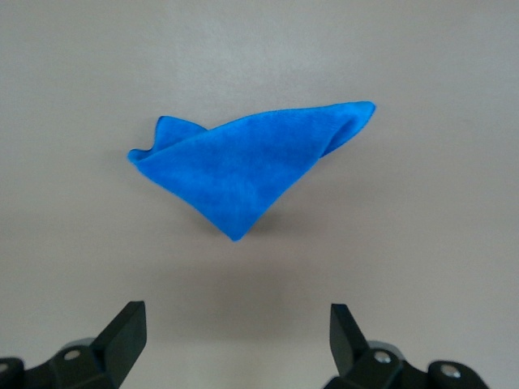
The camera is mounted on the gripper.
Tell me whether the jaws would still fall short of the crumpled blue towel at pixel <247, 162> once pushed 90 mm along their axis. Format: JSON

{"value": true}

